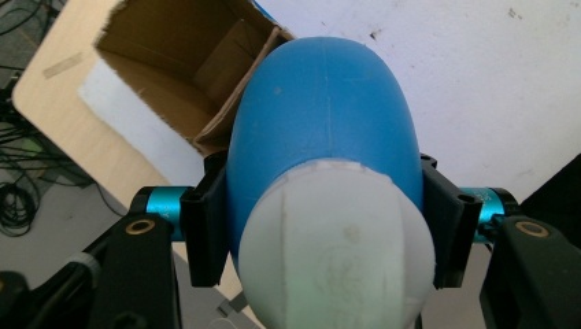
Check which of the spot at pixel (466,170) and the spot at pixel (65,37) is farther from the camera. The spot at pixel (65,37).
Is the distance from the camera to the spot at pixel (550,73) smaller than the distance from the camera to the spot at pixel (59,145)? Yep.
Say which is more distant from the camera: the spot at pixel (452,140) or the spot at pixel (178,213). The spot at pixel (452,140).
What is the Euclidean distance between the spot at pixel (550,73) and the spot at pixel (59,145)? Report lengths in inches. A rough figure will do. 25 in.
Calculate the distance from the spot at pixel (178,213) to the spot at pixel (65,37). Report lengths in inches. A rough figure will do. 18 in.
